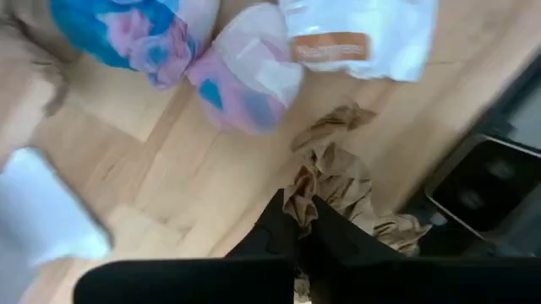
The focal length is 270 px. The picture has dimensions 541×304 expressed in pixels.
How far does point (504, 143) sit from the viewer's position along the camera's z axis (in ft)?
0.43

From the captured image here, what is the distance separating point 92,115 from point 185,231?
7.5 centimetres

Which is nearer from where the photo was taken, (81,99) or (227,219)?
(81,99)

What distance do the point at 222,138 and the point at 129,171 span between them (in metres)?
0.05

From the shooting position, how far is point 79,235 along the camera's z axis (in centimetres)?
14.2

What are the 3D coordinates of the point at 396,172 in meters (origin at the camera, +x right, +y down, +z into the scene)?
(0.070, 0.010, 0.156)

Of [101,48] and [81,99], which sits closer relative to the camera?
[101,48]

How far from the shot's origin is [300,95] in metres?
0.14

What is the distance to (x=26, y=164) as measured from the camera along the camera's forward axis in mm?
128

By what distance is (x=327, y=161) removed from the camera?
0.412ft

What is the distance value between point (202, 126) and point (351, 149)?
3.11 inches

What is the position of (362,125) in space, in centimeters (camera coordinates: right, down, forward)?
(4.7, -1.5, 14.5)

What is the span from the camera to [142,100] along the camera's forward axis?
127 millimetres

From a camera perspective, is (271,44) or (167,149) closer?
(271,44)

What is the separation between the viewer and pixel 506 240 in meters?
0.11

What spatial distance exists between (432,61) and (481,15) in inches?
1.22

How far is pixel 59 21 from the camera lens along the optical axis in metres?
0.09
